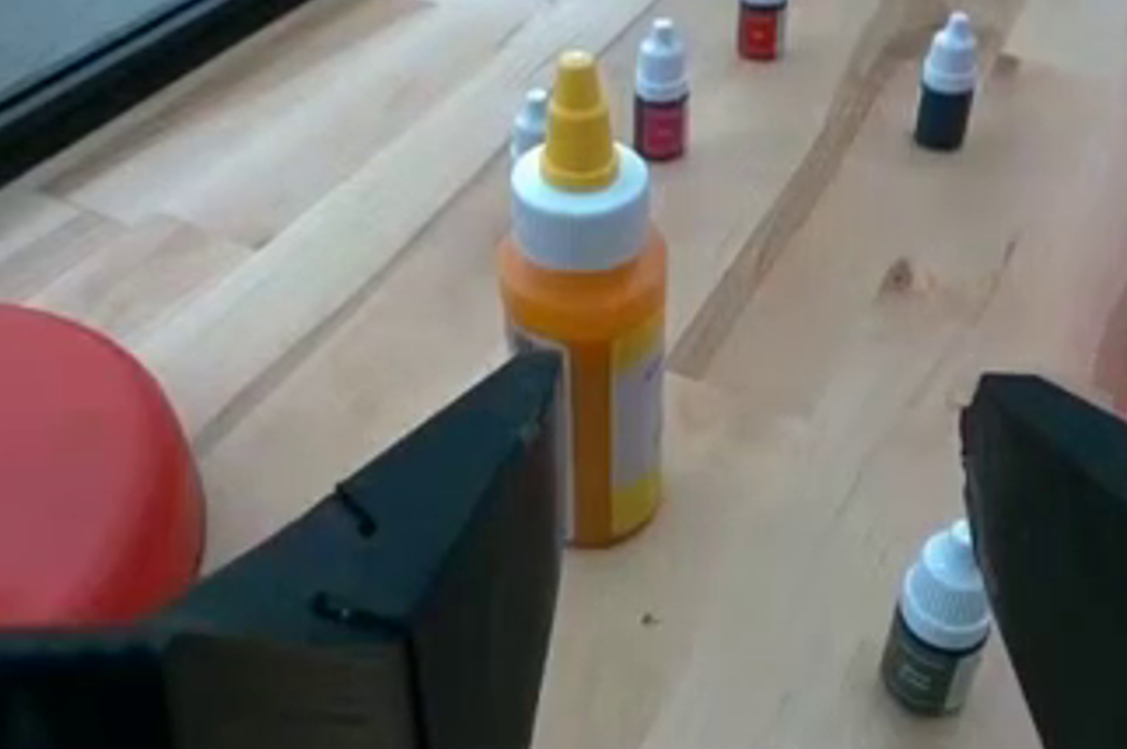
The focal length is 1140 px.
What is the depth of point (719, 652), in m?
0.25
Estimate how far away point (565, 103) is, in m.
0.22
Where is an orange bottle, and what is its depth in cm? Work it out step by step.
Position in the image: (593, 306)
Endpoints: (502, 301), (666, 301)
Apparent size = 666 - 502 = 164 px
Real size ~ 3.4 cm
Depth = focal length * real size / apparent size = 1140 * 3.4 / 164 = 23.6 cm
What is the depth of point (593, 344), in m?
0.23
